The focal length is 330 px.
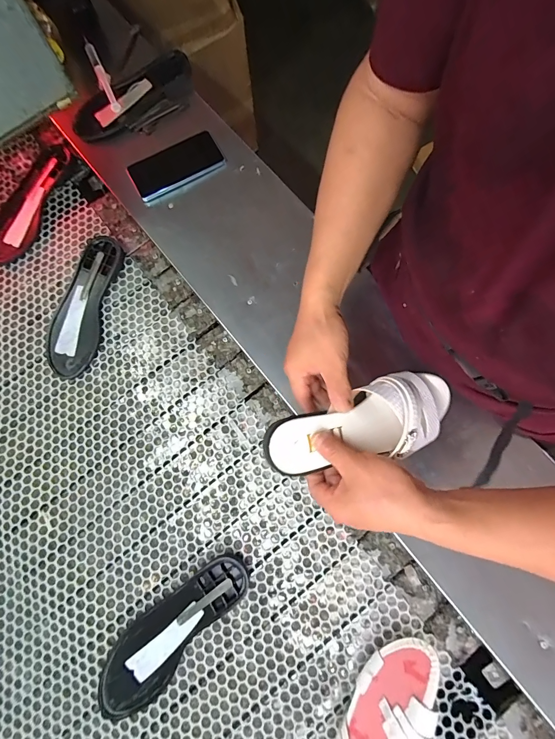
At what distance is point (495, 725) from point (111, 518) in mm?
577

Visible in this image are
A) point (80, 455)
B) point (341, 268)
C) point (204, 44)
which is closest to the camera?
point (341, 268)

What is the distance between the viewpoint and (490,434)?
1.543ft

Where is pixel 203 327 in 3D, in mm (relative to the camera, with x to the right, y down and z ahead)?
(-123, -69, 548)

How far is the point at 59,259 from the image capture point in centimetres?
57.9

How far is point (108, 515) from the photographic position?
1.593 feet

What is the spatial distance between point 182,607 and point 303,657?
0.176 m

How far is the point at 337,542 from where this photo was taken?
47.0 centimetres

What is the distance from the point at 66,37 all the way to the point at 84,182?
0.289 m

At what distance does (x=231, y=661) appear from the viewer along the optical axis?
0.443 metres

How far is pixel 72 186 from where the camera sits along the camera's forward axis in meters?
0.616

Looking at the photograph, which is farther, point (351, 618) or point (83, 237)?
point (83, 237)

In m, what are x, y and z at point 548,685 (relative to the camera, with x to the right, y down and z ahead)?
(0.330, 0.386, 0.400)

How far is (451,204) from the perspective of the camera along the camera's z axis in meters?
0.262

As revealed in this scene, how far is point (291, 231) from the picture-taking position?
554 mm

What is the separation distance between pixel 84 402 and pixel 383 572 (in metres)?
0.518

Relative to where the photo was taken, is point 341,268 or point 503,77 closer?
point 503,77

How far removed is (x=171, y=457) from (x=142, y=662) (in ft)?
0.877

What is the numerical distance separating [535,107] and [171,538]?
57.1cm

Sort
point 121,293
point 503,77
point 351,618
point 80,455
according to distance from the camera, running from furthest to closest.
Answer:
point 121,293
point 80,455
point 351,618
point 503,77

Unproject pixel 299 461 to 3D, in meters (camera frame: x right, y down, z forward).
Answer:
(0.024, 0.096, 0.345)

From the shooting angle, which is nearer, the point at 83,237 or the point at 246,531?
the point at 246,531

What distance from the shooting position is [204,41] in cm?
101.8
